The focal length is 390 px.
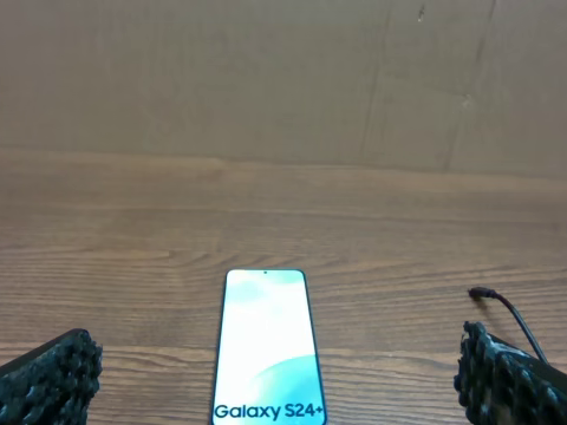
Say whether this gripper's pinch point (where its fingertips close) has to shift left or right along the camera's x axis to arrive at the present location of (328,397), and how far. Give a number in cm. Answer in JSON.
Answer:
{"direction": "right", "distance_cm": 3.3}

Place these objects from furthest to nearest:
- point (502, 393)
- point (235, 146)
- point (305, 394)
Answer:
1. point (235, 146)
2. point (305, 394)
3. point (502, 393)

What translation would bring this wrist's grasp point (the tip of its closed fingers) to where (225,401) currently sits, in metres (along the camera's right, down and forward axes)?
(-0.038, 0.091, 0.157)

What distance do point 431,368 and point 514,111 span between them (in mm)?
484

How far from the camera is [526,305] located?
365mm

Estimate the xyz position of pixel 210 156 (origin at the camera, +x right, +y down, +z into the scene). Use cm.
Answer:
(-11.8, -9.1, 62.2)

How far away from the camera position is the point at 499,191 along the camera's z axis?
0.583 metres

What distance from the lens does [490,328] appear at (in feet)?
1.097

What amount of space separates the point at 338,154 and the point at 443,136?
0.171 metres

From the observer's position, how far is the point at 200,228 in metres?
0.440

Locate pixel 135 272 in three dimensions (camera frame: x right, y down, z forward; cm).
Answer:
(-14.2, 5.7, 36.7)

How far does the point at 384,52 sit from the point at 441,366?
0.436 m

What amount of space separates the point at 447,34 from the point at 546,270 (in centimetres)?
34.7

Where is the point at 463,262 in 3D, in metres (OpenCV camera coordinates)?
(0.197, 0.055, 0.417)

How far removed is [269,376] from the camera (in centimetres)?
26.9

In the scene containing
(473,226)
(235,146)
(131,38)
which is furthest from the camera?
(235,146)

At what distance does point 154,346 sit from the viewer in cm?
29.5

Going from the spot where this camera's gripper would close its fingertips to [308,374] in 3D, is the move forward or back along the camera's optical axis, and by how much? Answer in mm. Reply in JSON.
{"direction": "forward", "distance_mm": 176}

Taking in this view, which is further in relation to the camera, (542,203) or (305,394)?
(542,203)

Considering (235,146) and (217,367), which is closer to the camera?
(217,367)

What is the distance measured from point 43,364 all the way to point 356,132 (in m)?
0.581

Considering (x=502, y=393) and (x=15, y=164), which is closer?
(x=502, y=393)

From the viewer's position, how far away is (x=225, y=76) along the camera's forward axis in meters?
0.563

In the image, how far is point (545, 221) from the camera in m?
0.514

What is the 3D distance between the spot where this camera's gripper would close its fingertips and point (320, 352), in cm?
22.2

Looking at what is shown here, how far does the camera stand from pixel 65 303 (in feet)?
1.072

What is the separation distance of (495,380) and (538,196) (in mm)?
606
